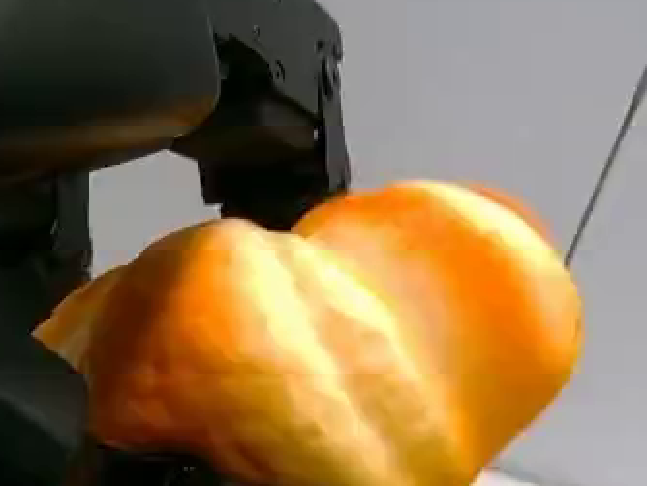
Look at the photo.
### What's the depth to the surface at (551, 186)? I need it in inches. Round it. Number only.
16

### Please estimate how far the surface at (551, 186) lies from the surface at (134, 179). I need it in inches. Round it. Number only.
9

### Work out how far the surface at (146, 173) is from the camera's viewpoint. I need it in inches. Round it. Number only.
17

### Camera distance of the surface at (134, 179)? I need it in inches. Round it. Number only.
17

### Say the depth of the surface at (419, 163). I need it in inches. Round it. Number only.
16

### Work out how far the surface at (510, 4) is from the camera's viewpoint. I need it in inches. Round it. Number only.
15

